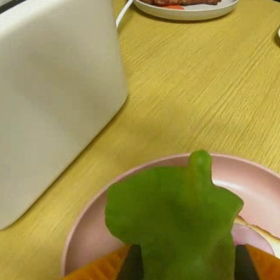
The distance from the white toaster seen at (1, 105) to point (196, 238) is 14.6 centimeters.
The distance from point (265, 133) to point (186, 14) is 25.3 centimeters.
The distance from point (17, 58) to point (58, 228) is 15.6 centimeters.
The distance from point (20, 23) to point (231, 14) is 40.4 centimeters.
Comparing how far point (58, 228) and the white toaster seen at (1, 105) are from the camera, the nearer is the white toaster seen at (1, 105).
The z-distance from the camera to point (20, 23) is 14.1 centimeters.
